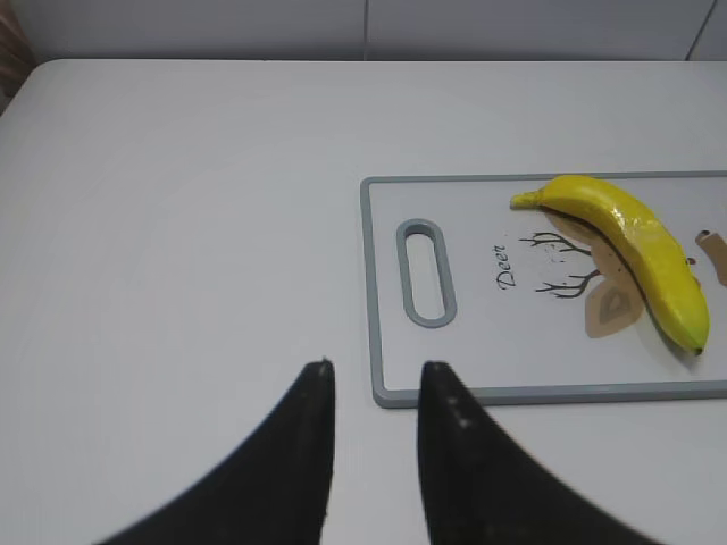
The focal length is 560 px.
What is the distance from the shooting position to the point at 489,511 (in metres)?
0.07

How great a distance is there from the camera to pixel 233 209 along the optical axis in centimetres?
50.4

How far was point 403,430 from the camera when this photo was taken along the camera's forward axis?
0.37 m

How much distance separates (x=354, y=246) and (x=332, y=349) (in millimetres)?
102

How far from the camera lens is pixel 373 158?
55.3 centimetres

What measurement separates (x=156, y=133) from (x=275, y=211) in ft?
0.58

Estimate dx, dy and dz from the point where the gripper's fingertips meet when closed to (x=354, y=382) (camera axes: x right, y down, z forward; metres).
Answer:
(-0.010, 0.055, 0.269)

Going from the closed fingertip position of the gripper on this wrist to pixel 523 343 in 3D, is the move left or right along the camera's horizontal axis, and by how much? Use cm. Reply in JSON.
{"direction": "right", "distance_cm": 11.2}

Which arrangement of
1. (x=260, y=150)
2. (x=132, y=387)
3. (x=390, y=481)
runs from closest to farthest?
(x=390, y=481)
(x=132, y=387)
(x=260, y=150)

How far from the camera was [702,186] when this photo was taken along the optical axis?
521mm

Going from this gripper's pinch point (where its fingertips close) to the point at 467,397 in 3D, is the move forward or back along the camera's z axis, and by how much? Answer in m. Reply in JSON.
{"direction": "back", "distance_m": 0.019}

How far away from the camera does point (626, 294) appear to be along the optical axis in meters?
0.44

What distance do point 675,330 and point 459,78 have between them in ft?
1.24

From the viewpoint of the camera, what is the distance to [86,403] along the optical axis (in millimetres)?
378

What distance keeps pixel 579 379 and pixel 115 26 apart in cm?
61.9

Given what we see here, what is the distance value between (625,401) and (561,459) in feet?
0.22

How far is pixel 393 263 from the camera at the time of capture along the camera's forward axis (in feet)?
1.50

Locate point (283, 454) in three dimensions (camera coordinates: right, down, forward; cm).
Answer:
(-1.2, 2.9, 8.2)

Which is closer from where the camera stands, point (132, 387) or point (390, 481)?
point (390, 481)

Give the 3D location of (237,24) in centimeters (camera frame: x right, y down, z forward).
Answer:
(-14.8, -26.8, 64.7)

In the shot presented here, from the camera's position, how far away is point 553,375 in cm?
39.1

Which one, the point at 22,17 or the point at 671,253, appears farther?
the point at 22,17

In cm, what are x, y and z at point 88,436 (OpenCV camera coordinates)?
(-18.0, 11.6, 36.3)

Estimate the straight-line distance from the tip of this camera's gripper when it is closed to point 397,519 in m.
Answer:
0.24

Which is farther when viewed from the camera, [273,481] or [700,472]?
[700,472]

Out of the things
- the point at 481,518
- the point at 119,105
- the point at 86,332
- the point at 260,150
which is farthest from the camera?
the point at 119,105

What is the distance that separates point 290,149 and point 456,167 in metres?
0.17
